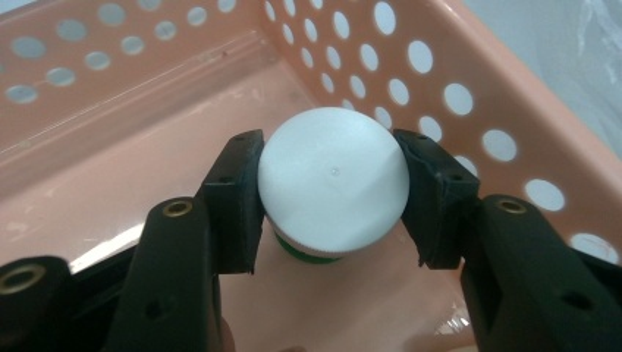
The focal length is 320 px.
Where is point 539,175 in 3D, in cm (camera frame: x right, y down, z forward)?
(5.2, 0.0, 7.2)

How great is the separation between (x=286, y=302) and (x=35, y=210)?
0.11 m

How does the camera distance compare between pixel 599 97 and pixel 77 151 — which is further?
pixel 599 97

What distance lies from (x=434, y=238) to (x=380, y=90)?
5.4 cm

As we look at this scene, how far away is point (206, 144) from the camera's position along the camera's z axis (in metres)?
0.14

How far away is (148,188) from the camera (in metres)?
0.14

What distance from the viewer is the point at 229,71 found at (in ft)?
0.51

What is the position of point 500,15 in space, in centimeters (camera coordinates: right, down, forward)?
(10.2, -8.6, 16.8)

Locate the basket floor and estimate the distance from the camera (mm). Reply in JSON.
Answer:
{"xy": [110, 182], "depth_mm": 135}

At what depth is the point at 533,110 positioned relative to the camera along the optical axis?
6.6 centimetres

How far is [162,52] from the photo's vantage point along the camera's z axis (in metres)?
0.14

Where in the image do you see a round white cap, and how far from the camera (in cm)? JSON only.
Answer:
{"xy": [332, 176], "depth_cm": 7.7}

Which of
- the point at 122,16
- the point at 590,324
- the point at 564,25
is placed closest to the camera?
the point at 590,324

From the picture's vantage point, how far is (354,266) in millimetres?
130

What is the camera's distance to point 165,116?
5.73 inches

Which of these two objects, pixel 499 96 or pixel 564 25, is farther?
pixel 564 25

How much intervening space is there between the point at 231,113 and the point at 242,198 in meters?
0.09

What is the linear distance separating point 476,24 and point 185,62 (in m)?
0.13

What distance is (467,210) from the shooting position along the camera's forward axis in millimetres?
70
